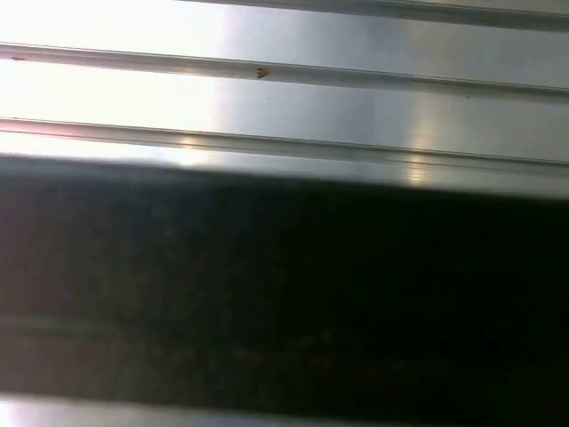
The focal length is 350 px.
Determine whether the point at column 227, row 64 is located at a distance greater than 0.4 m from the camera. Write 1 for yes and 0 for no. 0
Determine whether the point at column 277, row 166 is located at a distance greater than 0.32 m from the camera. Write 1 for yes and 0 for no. 0
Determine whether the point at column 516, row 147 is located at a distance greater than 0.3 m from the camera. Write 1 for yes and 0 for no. 0
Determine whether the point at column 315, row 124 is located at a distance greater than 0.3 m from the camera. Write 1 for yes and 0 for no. 0
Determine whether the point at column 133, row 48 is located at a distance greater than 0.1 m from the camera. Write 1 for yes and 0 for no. 1
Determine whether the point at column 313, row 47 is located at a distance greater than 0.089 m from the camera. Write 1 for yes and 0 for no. 1
